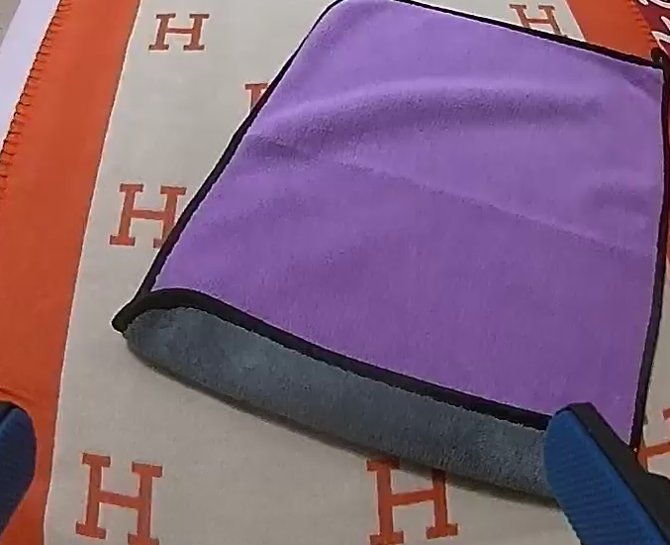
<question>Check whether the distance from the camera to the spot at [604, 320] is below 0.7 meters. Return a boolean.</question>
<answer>true</answer>
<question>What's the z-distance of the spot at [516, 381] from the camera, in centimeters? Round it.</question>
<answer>32 centimeters</answer>
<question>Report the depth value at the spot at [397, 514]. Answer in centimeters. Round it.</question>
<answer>29 centimeters</answer>
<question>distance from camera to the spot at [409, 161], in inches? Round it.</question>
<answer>15 inches</answer>
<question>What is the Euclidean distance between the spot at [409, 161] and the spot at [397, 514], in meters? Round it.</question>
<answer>0.22 meters</answer>
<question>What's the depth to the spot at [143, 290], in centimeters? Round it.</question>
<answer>34 centimeters</answer>
